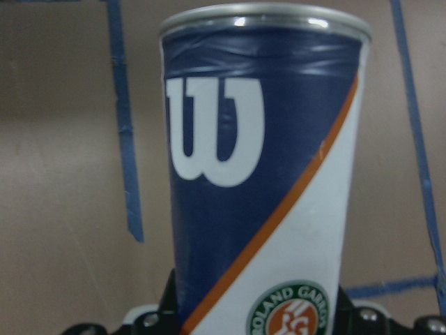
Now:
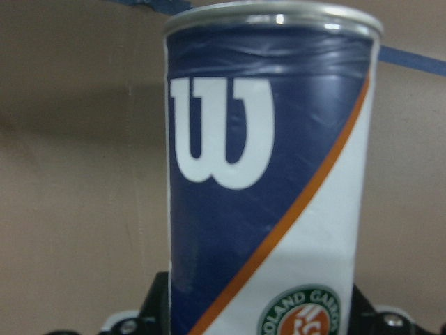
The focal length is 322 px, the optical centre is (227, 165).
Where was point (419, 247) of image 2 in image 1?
hidden
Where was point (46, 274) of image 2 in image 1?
[2, 238]
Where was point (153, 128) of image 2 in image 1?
[78, 112]
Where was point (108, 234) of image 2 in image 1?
[50, 200]
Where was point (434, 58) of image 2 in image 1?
hidden
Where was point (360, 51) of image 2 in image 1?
on the gripper
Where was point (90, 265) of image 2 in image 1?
[38, 227]
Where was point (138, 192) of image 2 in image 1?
[72, 164]
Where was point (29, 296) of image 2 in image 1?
out of view
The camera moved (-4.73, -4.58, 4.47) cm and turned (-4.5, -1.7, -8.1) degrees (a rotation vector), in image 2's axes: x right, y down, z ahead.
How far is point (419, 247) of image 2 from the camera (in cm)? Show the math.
In image 1: hidden, so can't triangulate
Depth ≈ 19.8 cm
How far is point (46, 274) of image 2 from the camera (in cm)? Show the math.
In image 1: (2, 238)
Lens distortion: small
Without the rotation = (2, 238) rotated by (4.5, 1.7, 8.1) degrees = (12, 180)
Parallax in y = 180 - 274 = -94 px
Pixels from centre = 180 - 165 = 15 px
Depth = (focal length · move down - pixels from centre · move ahead) / parallax = (322 · (-4.58) - 15 · 4.47) / (-94) = (-1474.76 - 67.05) / (-94) = -1541.81 / (-94) = 16.4 cm
